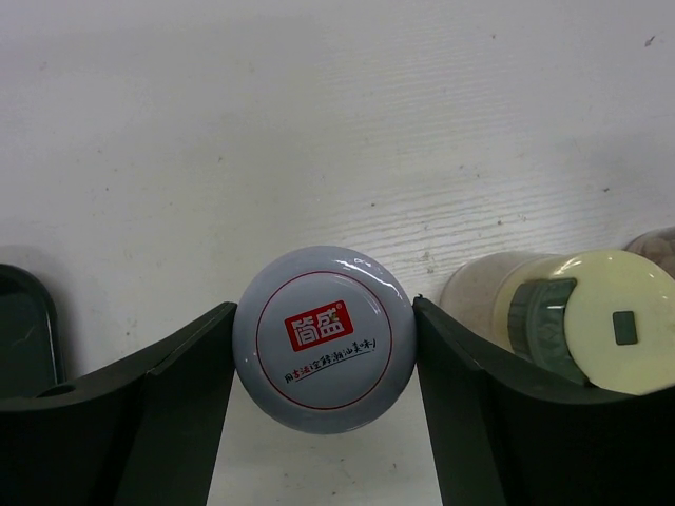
In this image, point column 253, row 110 is behind point column 105, row 447 by roughly 7 in.
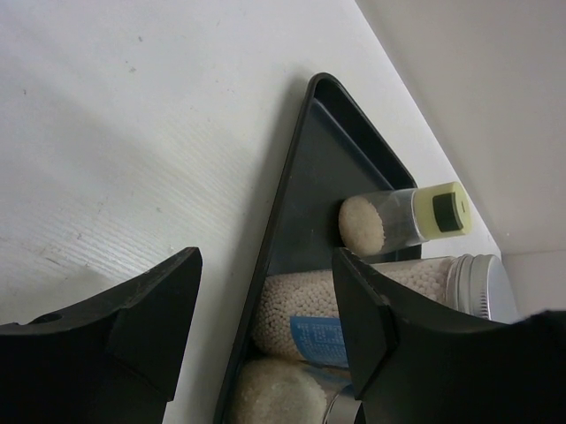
In this image, point column 552, row 189 is behind point column 499, row 283 by roughly 21 in.
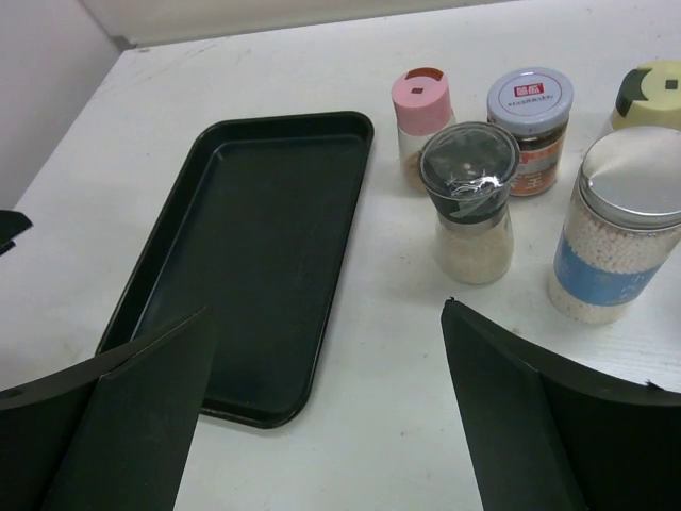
In this image, point column 142, row 120 is behind point column 528, row 33 by roughly 6 in.
